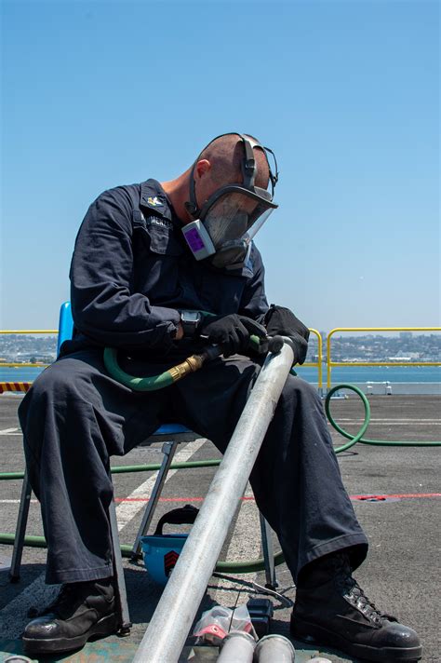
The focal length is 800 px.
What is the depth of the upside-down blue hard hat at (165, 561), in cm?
304.5
